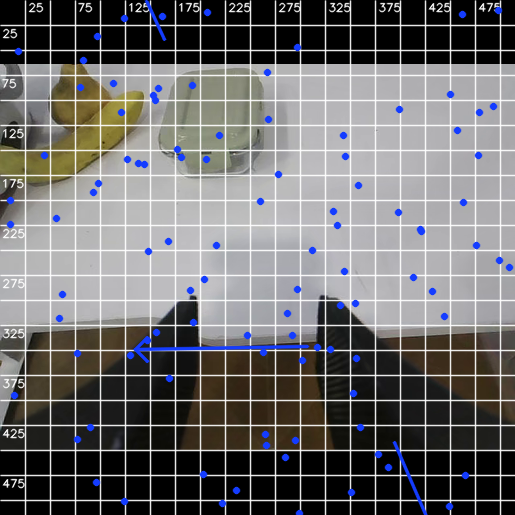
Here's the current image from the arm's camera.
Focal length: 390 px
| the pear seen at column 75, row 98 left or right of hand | Left. |
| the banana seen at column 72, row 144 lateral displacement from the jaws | Left by 19.4 centimeters. |
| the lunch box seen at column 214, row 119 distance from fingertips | 31.6 centimeters. |
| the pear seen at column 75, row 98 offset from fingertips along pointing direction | 39.5 centimeters. |
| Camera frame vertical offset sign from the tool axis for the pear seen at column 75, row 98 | Up. |
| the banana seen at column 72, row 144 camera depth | 43.8 centimeters. |
